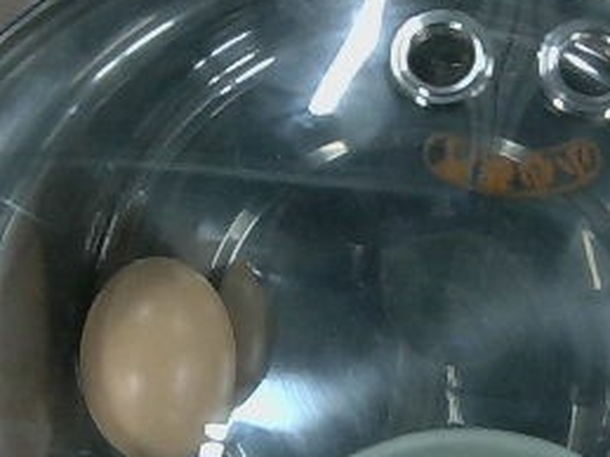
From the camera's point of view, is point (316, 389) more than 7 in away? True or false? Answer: True
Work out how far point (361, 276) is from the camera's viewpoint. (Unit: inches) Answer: About 12.2 in.
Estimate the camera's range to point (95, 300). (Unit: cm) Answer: Around 29.2 cm.
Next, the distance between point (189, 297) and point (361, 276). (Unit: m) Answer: It comes to 0.048 m.
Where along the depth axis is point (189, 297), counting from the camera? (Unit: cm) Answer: Roughly 30.2 cm from the viewpoint.
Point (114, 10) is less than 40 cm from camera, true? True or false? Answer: True
